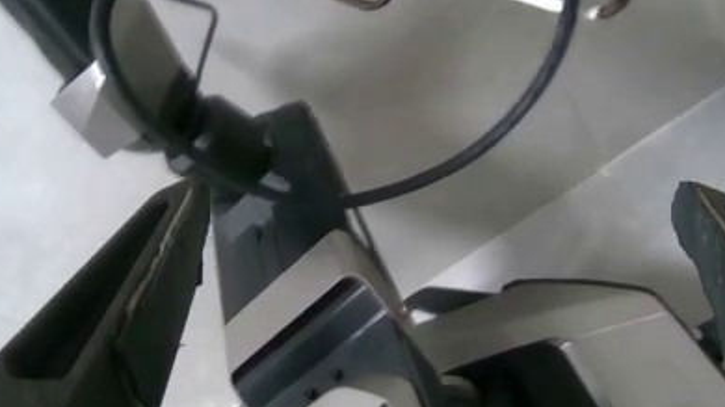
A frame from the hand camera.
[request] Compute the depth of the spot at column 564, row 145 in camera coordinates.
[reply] It's roughly 34.7 inches from the lens.
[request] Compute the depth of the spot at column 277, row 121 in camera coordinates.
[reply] It's roughly 23.0 inches from the lens.
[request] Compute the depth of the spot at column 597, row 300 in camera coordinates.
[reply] It's roughly 22.7 inches from the lens.
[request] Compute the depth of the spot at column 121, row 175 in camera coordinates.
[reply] It's roughly 29.5 inches from the lens.
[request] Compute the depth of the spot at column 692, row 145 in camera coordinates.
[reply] It's roughly 33.5 inches from the lens.
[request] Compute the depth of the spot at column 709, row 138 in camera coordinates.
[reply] It's roughly 33.1 inches from the lens.
